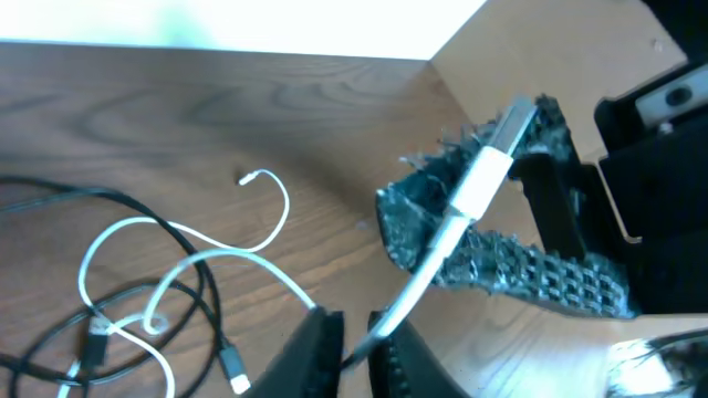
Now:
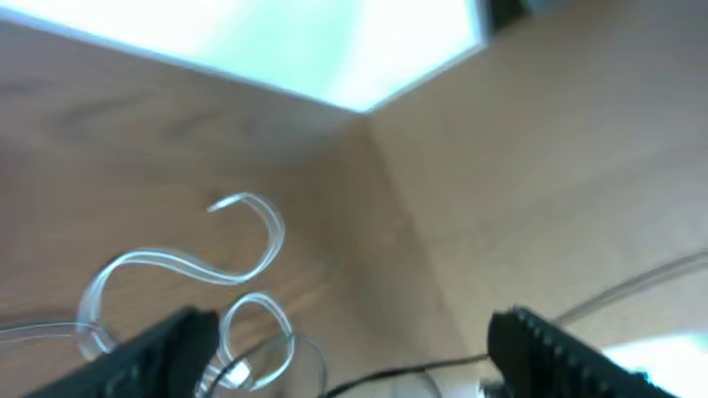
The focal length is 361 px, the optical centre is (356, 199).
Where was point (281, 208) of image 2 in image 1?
[310, 172]
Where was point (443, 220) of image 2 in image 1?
hidden
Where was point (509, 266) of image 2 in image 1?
hidden
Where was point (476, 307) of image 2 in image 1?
hidden
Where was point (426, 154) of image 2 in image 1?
[502, 85]
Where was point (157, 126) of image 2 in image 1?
[162, 115]
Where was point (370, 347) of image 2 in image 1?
[435, 306]
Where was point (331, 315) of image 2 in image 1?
[379, 275]
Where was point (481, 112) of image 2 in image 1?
[563, 14]
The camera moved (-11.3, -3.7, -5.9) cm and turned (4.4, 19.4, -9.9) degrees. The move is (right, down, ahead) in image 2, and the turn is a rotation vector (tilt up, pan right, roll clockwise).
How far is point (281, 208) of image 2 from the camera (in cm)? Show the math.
In image 1: (310, 172)
Lens distortion: small
Without the rotation = (310, 172) rotated by (-4.4, -19.4, 9.9) degrees = (180, 179)
Shift in x = 180 - 281 = -101 px
Pixels from centre = 180 - 356 = -176 px
Depth = (focal length · move right - pixels from centre · move ahead) / shift = (361 · (-11.3) - (-176) · (-5.9)) / (-101) = (-4079.3 - 1038.4) / (-101) = -5117.7 / (-101) = 50.7 cm
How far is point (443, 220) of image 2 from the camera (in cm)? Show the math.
In image 1: hidden, so can't triangulate
Depth by eye ≈ 97.2 cm
